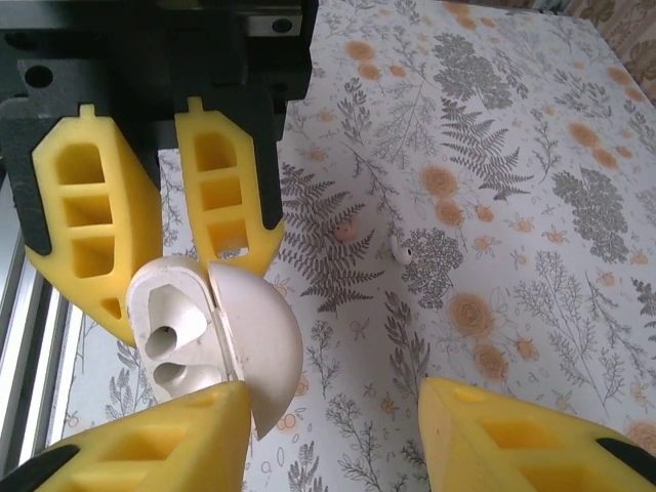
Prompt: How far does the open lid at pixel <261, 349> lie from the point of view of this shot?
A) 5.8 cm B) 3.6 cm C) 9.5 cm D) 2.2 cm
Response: C

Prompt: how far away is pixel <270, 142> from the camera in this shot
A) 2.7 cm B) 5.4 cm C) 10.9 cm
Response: C

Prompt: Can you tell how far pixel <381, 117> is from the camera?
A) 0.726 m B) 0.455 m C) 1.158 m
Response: B

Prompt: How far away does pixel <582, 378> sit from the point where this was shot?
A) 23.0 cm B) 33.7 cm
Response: B

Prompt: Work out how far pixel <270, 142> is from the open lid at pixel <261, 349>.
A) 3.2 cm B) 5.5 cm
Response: B

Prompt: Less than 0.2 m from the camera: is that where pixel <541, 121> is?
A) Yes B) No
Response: B

